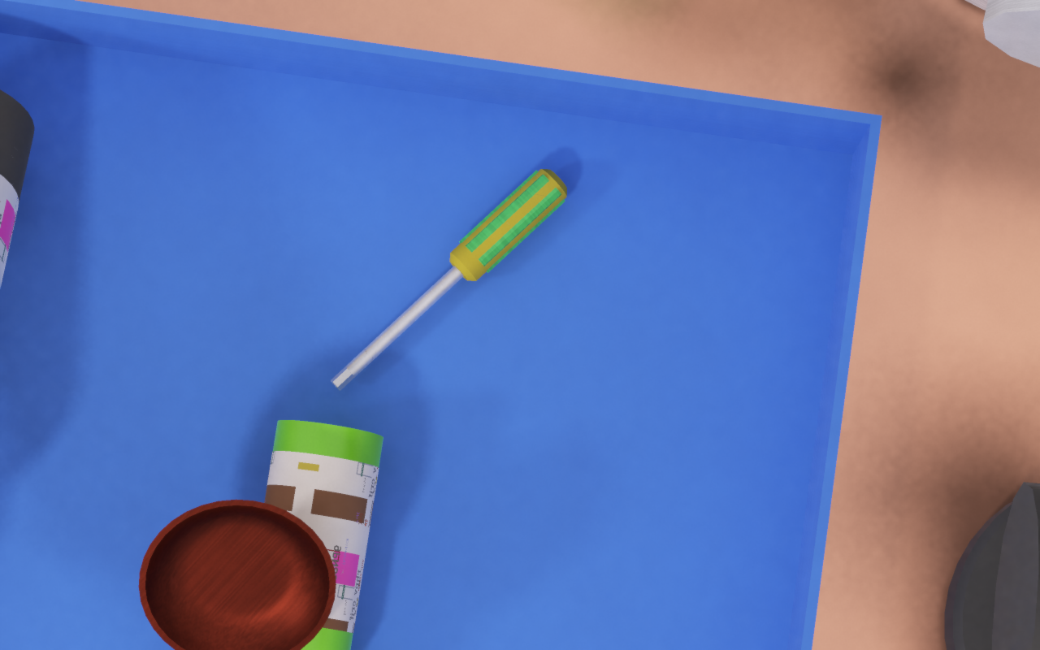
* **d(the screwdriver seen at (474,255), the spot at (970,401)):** 0.25 m
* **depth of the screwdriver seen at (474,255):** 1.33 m
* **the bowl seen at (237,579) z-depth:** 1.26 m
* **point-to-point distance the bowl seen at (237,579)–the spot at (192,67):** 0.27 m
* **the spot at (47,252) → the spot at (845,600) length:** 0.43 m
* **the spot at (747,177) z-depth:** 1.35 m
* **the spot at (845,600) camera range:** 1.33 m
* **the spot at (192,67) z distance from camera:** 1.36 m
